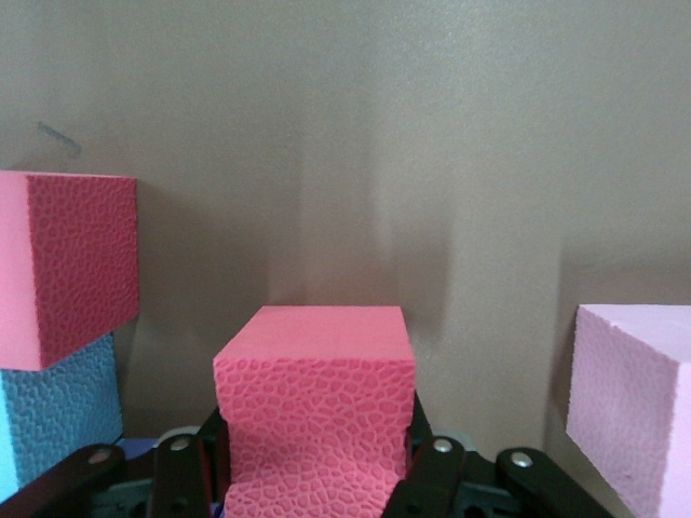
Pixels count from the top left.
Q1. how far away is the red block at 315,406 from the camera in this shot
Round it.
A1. 13 cm

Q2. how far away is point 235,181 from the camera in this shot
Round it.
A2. 17 cm

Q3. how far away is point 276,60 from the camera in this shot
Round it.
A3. 16 cm

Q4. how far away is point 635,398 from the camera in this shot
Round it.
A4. 14 cm

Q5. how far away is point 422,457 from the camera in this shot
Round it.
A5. 11 cm

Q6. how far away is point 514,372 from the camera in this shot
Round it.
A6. 18 cm

